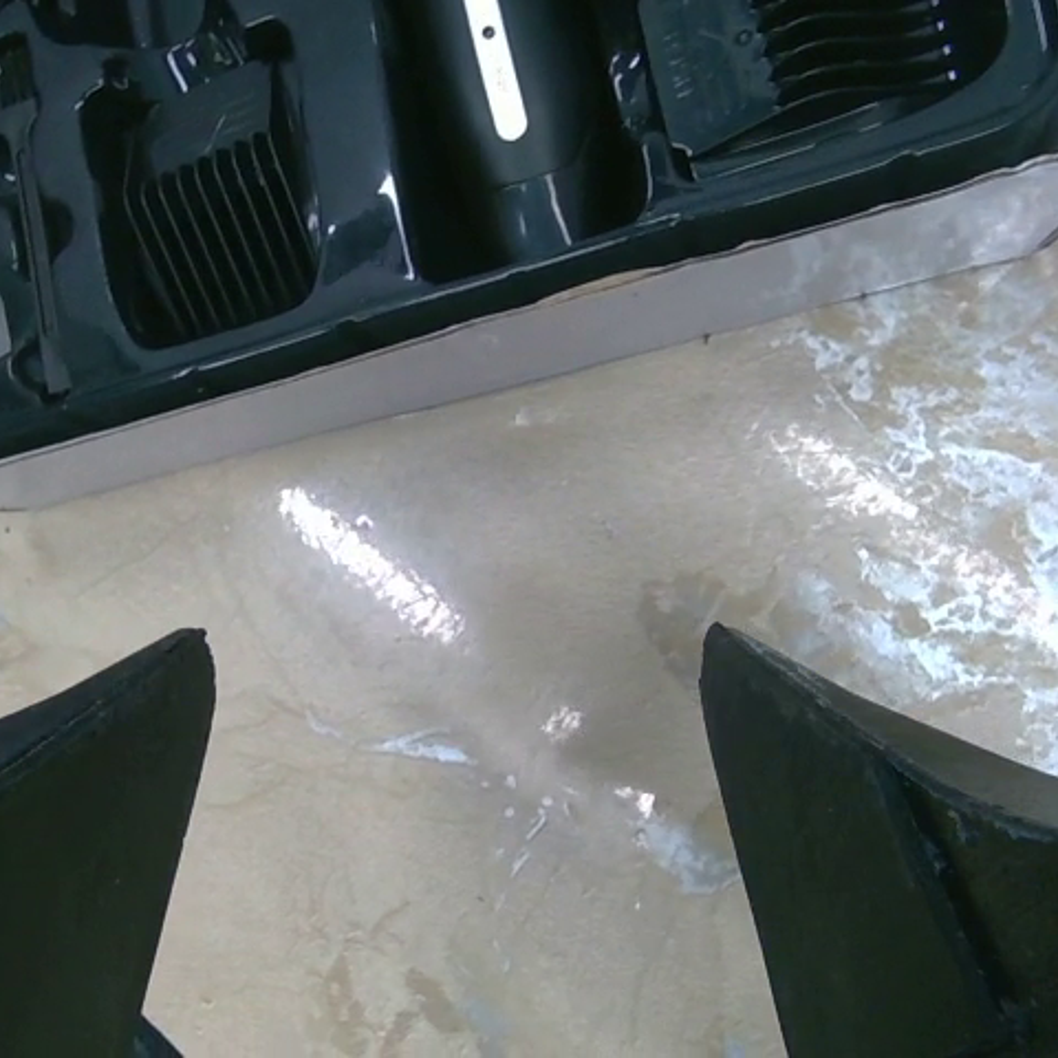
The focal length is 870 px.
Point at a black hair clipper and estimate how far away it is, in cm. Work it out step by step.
Location: (516, 93)
Endpoints: (448, 136), (600, 99)
Span in the image = √((600 − 448)² + (136 − 99)²) = 156 px
Real span ≈ 3.1 cm
Distance from the camera = focal length × real span / span in the image = 870 × 3.1 / 156 = 17.3 cm
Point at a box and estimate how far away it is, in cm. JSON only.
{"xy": [1006, 214], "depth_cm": 15.2}
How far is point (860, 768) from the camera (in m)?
0.089
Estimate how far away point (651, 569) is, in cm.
20.6
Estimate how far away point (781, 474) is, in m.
0.198
